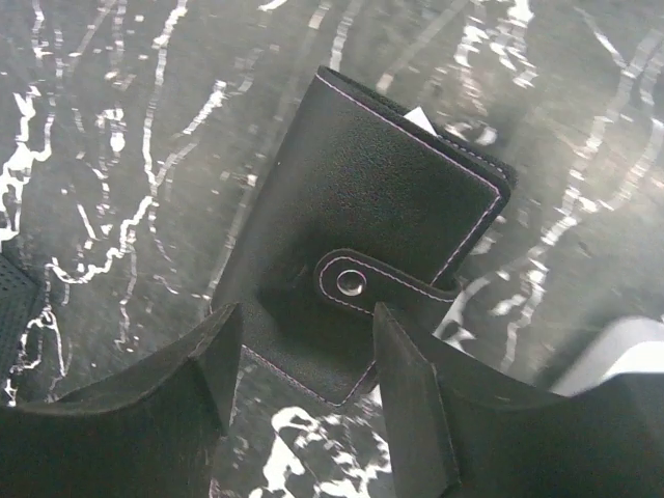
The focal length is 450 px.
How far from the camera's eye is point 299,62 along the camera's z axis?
6.52 inches

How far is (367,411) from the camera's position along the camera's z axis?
7.46 inches

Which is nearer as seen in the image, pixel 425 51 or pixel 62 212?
pixel 425 51

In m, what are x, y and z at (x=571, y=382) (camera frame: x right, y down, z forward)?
(0.084, 0.047, 0.160)

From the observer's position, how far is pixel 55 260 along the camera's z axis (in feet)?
0.749

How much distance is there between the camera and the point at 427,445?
0.079m

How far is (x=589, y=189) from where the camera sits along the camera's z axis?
0.479 ft

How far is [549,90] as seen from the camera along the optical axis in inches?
5.64

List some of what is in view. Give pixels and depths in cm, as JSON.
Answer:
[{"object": "tabletop", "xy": [80, 104], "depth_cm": 20.1}, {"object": "silver case", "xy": [644, 348], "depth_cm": 13.4}, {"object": "card holder", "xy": [360, 198], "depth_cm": 14.1}]

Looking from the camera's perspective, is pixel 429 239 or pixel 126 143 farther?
pixel 126 143

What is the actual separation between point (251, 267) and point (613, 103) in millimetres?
127

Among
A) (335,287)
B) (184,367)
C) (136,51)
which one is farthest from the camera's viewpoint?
(136,51)

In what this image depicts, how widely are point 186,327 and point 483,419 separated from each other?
0.180 meters

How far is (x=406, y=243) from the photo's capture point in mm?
141

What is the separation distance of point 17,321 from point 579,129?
0.276 m

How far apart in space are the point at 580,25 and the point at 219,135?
0.130 meters

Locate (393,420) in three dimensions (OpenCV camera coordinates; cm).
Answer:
(1.5, 4.3, 11.3)

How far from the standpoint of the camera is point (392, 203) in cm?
13.8
